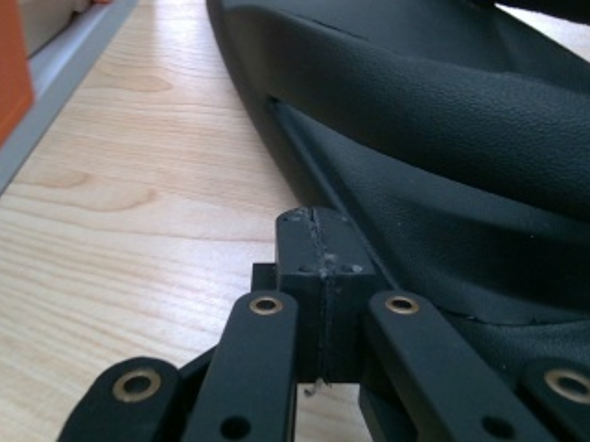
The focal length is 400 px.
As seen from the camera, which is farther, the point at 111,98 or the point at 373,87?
the point at 111,98

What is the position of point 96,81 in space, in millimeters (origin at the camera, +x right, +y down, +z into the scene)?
(-100, -70, 196)

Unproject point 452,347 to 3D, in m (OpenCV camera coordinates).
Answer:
(0.024, 0.019, 0.062)

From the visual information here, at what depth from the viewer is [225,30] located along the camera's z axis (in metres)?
0.17

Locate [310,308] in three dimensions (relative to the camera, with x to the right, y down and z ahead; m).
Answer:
(0.003, 0.017, 0.078)

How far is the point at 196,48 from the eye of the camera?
0.20 meters

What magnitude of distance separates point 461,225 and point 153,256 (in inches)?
4.11

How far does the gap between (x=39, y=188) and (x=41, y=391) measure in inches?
3.34

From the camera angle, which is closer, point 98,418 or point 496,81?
point 98,418

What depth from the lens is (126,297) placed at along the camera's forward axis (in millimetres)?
139

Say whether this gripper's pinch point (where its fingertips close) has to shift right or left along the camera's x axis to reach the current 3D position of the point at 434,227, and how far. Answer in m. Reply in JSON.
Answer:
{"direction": "right", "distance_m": 0.035}

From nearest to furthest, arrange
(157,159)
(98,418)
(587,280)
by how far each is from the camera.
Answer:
(98,418) → (587,280) → (157,159)

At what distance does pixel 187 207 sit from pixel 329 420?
0.09 metres

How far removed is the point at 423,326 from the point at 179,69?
0.577 ft

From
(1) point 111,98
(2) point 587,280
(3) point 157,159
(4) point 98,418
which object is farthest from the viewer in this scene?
(1) point 111,98

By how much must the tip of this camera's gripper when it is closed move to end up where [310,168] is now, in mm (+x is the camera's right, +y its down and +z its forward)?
(1, -23, 14)

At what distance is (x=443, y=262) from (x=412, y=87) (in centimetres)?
4.5

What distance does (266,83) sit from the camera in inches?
5.44

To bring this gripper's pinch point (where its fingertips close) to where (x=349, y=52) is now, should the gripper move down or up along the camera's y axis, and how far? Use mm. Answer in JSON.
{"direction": "up", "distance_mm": 48}

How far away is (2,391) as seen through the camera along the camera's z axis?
127 millimetres

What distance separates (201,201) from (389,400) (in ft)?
0.35

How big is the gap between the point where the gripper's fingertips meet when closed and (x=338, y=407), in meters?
0.05

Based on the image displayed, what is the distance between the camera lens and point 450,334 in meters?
0.07

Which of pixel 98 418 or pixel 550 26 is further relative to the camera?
pixel 550 26

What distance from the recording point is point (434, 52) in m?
0.18

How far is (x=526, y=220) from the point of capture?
0.422 feet

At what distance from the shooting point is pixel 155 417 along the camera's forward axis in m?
0.05
